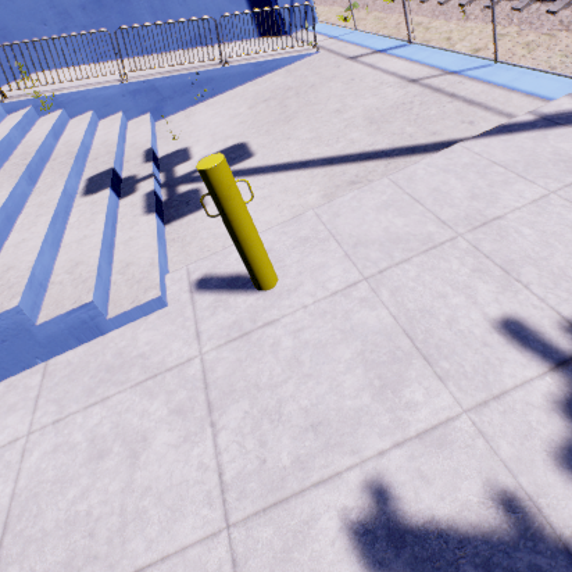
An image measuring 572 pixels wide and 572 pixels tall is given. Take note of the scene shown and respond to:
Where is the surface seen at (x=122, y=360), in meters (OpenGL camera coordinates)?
(-1.32, -0.57, -3.67)

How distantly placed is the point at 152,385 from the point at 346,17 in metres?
10.7

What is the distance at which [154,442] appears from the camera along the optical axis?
300cm

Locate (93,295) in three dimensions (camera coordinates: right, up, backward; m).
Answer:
(-1.65, -0.05, -3.82)

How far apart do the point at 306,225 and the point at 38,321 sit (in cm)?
249

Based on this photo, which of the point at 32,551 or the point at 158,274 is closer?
the point at 32,551

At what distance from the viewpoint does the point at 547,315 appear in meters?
2.73

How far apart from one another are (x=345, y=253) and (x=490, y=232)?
1.13 meters

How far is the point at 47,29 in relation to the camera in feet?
33.7

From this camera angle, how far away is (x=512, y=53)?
19.6 feet

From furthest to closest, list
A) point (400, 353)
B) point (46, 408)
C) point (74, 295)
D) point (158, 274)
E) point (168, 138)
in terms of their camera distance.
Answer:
point (168, 138) → point (158, 274) → point (74, 295) → point (46, 408) → point (400, 353)

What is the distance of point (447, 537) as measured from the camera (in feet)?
7.00

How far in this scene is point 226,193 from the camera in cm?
311

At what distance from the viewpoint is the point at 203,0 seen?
35.4 ft

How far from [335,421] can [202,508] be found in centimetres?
86

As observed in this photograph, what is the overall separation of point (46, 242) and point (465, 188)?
13.4 feet

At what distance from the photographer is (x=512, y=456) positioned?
89.5 inches

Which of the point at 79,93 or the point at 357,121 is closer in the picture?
the point at 357,121

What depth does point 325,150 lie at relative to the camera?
5508 millimetres

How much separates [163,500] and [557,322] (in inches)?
97.9

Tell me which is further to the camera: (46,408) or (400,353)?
(46,408)

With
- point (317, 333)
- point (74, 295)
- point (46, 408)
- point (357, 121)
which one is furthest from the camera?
point (357, 121)

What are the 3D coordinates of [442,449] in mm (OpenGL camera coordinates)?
(785, -799, -2399)
